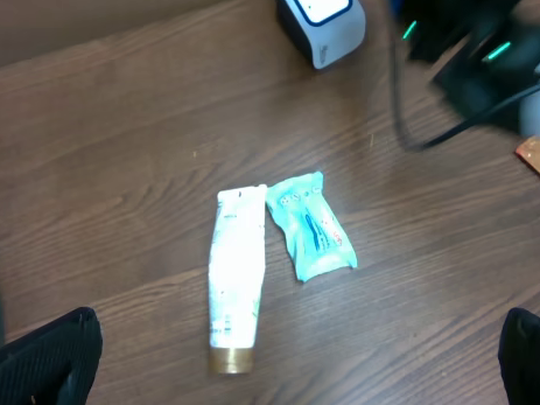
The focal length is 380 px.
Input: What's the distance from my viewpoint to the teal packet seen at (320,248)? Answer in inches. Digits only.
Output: 17.9
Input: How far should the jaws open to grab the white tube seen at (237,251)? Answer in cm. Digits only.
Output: 6.2
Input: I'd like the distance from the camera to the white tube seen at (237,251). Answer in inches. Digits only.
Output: 17.6
